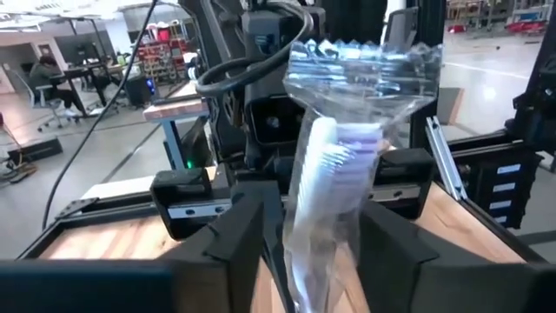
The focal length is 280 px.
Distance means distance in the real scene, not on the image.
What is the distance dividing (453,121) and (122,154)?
145.92 inches

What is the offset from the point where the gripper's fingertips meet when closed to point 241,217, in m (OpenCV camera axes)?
(-0.021, -0.002, -0.028)

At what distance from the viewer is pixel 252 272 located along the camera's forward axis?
0.263 feet

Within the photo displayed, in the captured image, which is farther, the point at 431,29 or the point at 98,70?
the point at 98,70

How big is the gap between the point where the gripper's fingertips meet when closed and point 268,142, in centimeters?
8.2

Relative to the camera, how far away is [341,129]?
0.275 ft

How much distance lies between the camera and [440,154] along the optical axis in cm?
50.3

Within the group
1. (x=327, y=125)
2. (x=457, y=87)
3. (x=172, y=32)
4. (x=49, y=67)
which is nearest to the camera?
(x=327, y=125)

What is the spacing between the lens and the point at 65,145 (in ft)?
12.801

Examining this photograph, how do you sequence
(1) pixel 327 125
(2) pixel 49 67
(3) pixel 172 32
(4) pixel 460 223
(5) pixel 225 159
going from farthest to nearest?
1. (3) pixel 172 32
2. (2) pixel 49 67
3. (5) pixel 225 159
4. (4) pixel 460 223
5. (1) pixel 327 125

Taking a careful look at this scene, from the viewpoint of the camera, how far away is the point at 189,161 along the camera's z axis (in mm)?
1766

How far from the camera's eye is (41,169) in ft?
11.187

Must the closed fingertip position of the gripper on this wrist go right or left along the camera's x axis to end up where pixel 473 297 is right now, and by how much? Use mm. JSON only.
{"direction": "right", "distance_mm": 21}

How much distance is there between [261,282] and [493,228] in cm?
34.0

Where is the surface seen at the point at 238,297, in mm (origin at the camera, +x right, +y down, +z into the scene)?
(-10, 33, 66)

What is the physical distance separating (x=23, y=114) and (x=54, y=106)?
15.82 inches

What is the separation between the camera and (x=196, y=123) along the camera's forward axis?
6.817 ft

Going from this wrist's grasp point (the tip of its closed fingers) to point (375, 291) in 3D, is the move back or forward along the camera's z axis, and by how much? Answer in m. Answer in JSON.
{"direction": "back", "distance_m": 0.029}

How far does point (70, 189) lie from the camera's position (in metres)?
2.753

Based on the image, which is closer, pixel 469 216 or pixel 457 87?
pixel 469 216

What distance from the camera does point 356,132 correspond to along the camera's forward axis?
0.276ft

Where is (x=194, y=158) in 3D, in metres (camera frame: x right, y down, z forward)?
(-0.573, -0.004, 1.880)

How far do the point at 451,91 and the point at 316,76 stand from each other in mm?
3880

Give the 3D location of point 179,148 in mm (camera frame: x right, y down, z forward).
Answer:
(-583, -64, 1630)

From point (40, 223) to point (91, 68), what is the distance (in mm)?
3333

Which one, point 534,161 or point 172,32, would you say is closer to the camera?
point 534,161

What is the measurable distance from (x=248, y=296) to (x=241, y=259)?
0.017 meters
